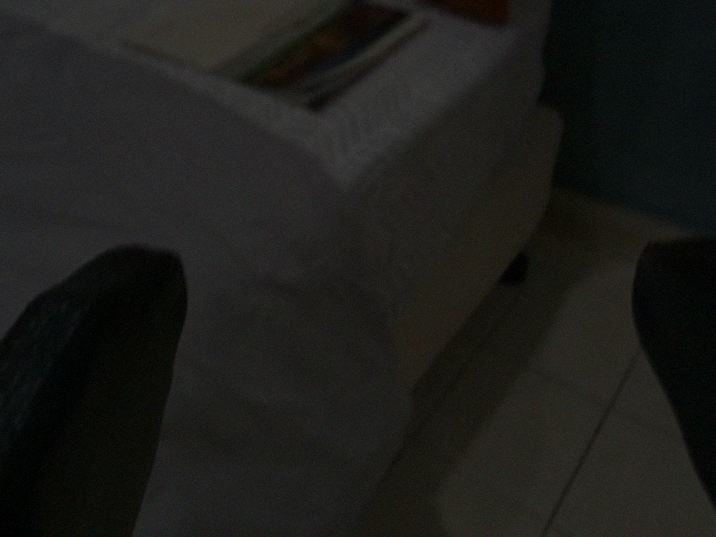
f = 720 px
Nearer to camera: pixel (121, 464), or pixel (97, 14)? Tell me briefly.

Pixel (121, 464).

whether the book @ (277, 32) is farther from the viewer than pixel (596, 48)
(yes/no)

No

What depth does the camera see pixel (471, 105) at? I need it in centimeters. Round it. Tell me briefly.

73 cm.

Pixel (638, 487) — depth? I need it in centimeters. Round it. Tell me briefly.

Around 88 cm.

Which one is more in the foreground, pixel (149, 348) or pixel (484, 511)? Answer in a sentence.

Pixel (149, 348) sits closer.

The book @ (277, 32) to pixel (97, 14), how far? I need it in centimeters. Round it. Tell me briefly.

Best guess: 24 cm.

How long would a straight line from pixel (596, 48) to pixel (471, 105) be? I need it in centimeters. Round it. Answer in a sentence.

I'd say 33 cm.

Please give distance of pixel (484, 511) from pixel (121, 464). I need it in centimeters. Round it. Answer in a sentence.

The distance is about 85 cm.

